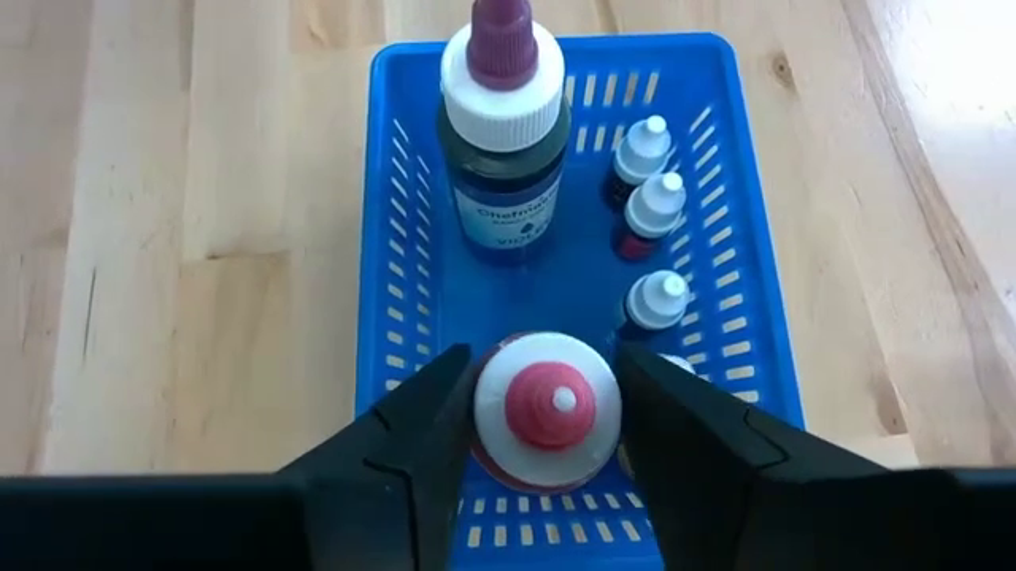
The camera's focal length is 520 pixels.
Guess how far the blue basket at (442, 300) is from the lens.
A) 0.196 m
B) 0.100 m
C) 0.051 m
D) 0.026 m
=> A
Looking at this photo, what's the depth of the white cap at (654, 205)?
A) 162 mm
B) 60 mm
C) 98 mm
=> A
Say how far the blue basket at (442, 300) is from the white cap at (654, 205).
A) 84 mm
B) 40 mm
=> A
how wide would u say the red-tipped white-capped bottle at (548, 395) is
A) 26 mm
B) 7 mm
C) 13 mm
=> A
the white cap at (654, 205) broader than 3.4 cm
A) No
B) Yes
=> A
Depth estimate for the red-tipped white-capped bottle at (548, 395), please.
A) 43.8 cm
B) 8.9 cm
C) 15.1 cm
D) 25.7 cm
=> B
